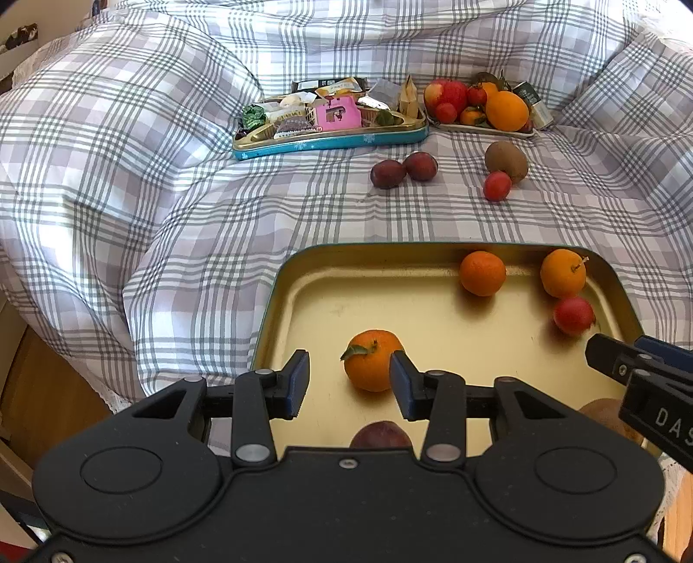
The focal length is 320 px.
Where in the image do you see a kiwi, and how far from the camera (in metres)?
(507, 161), 0.340 metres

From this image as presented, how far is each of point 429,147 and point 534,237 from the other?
20.0cm

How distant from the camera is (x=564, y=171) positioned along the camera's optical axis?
38.1cm

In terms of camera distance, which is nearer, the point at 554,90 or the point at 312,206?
the point at 312,206

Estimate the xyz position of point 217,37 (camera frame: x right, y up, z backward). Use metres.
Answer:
(-0.254, 0.469, -0.449)

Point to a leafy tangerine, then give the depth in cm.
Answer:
(371, 360), 20.3 cm

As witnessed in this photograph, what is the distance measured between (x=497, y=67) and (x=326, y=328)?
0.574 meters

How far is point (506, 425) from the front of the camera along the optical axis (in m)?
0.068

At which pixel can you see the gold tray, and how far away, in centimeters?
[329,299], 27.3 centimeters

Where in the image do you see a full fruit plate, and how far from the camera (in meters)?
(481, 129), 0.439 meters

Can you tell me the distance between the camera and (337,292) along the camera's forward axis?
0.911 feet

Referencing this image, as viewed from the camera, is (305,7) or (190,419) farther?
(305,7)

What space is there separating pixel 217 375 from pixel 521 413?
26.2 cm

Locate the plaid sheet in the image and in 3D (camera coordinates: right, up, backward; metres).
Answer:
[130,173], at (-0.289, 0.144, -0.338)

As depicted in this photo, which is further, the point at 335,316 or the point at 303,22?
the point at 303,22

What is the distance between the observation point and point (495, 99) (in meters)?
0.405

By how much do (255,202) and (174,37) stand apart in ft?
1.279

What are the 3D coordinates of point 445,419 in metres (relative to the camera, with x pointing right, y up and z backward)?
(0.024, -0.034, -0.073)

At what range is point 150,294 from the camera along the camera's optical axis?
29.9cm

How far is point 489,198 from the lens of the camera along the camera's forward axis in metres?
0.340

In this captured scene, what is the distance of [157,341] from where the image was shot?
28.0 centimetres

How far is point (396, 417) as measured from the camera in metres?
0.208

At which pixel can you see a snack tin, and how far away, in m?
(329, 139), 0.428 m
